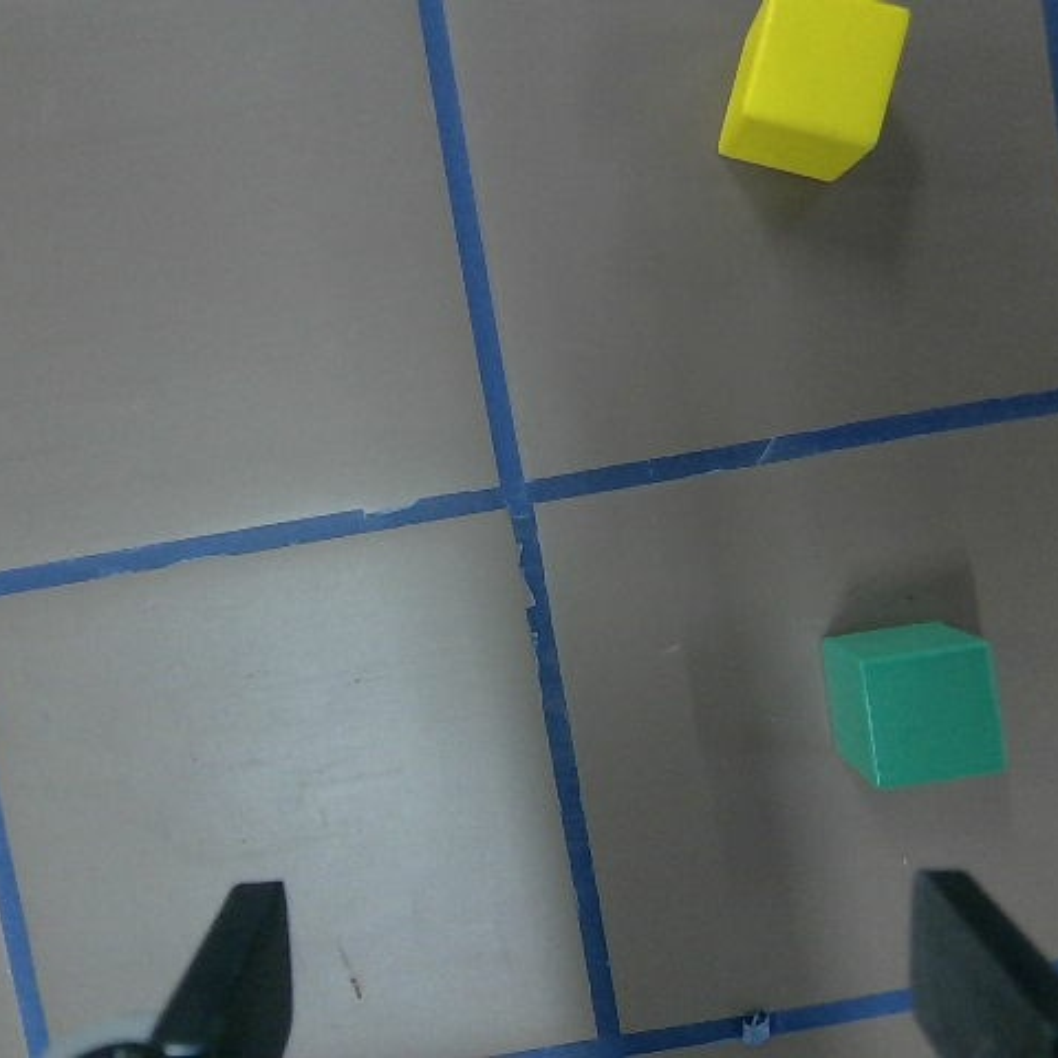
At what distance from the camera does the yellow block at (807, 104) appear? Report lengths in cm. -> 35.5
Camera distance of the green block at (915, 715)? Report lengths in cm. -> 36.8
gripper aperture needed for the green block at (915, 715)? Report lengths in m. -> 0.063
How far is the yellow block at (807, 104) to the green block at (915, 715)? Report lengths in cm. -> 21.9
